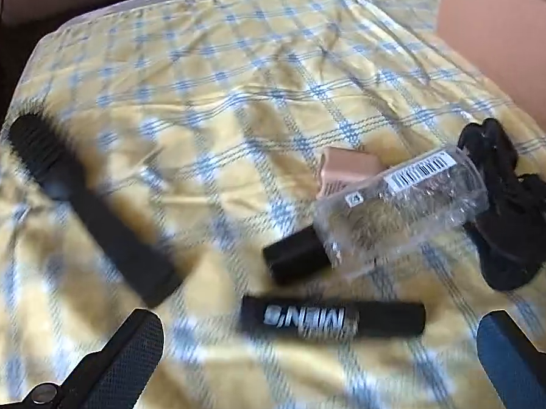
The photo shows the black hairbrush, relative to the black cap at x=297, y=255, on the left.
Which way the black hairbrush moves to reach the yellow checked cloth at x=212, y=108, left or right in the image: right.
Camera depth of the black cap at x=297, y=255 relative to the yellow checked cloth at x=212, y=108: closer.
The way the yellow checked cloth at x=212, y=108 must go, vertically in the frame, to land at the black cap at x=297, y=255 is down.
In image terms, the vertical direction the yellow checked cloth at x=212, y=108 must move to reach the black hairbrush is down.
